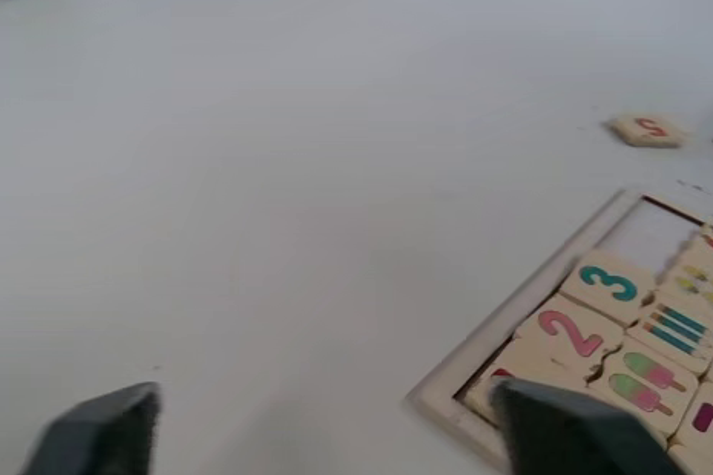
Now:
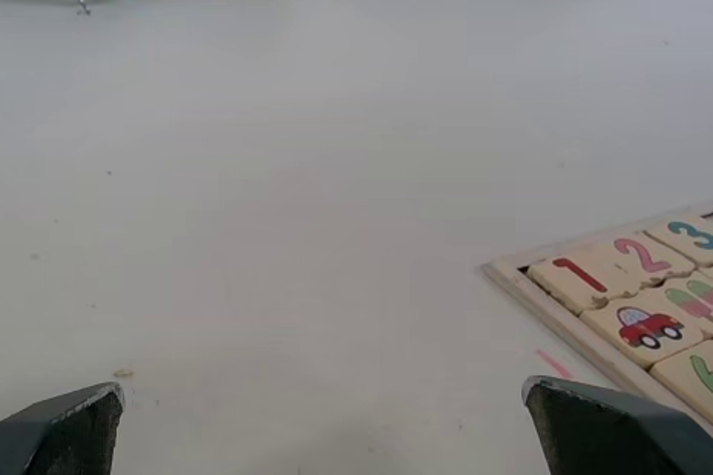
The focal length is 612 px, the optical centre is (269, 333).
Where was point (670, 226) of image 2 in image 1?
[582, 274]
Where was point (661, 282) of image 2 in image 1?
[601, 368]
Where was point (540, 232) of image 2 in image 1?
[457, 324]
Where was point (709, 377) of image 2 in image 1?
out of view
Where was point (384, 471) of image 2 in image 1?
out of view
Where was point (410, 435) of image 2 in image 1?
out of view
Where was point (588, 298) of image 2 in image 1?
hidden
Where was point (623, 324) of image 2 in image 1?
hidden
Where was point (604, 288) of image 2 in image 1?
hidden
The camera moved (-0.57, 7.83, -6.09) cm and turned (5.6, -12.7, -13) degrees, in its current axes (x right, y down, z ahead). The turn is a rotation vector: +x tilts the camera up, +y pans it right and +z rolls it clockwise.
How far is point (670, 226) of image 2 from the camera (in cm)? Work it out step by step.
Same point in image 1: (582, 274)
Lens distortion: small
With the camera's turn undone = (582, 274) rotated by (-5.6, 12.7, 13) degrees = (777, 430)
Disparity in y = 430 − 226 = 204 px
Pixels from centre = 430 − 333 = 97 px
Depth = (focal length × move down − pixels from centre × move ahead) / disparity = (612 × 7.83 − 97 × (-6.09)) / 204 = (4791.96 − (-590.73)) / 204 = 5382.69 / 204 = 26.4 cm
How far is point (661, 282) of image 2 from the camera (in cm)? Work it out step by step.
Same point in image 1: (601, 368)
Lens distortion: small
With the camera's turn undone = (601, 368) rotated by (-5.6, 12.7, 13) degrees = (784, 545)
Disparity in y = 545 − 282 = 263 px
Pixels from centre = 545 − 333 = 212 px
Depth = (focal length × move down − pixels from centre × move ahead) / disparity = (612 × 7.83 − 212 × (-6.09)) / 263 = (4791.96 − (-1291.08)) / 263 = 6083.04 / 263 = 23.1 cm
